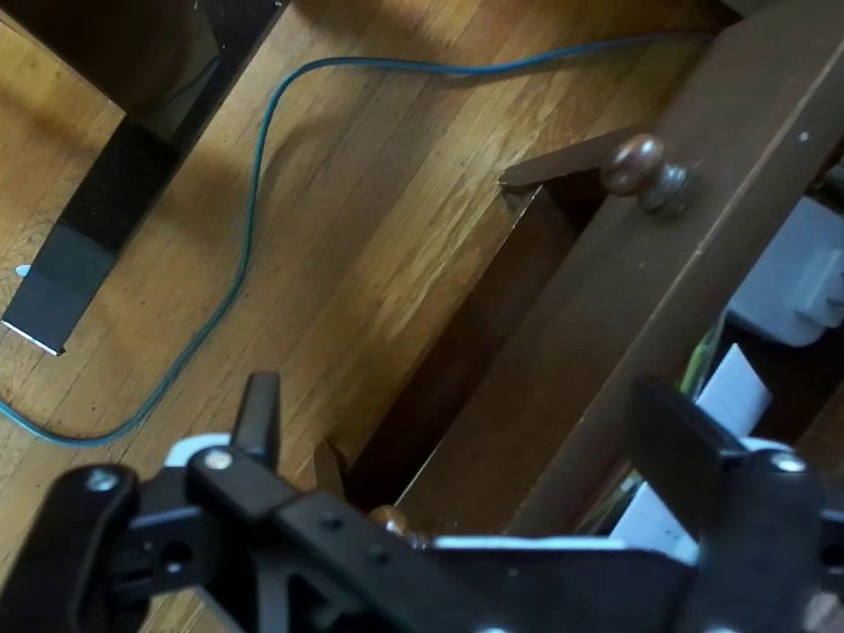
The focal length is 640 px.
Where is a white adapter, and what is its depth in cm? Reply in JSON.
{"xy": [795, 295], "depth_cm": 28.1}
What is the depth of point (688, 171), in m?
0.257
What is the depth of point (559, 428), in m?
0.233
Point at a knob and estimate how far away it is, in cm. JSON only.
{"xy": [638, 174], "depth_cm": 25.6}
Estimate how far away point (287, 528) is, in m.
0.089
